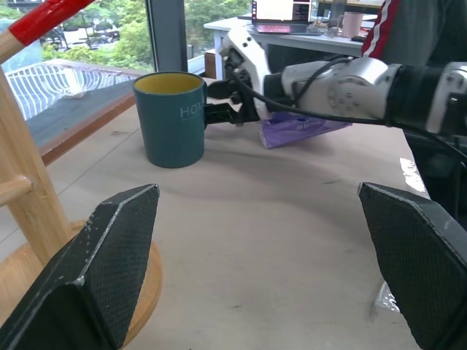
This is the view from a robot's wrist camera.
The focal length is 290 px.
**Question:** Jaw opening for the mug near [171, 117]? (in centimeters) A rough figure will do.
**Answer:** Roughly 7 cm.

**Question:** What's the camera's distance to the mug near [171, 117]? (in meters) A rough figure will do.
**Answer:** Roughly 0.30 m.

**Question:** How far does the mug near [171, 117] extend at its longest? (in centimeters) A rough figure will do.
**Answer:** Roughly 12 cm.

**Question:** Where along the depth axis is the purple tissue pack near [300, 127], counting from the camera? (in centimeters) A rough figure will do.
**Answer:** Roughly 37 cm.

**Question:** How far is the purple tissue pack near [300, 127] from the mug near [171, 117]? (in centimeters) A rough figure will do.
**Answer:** Roughly 17 cm.

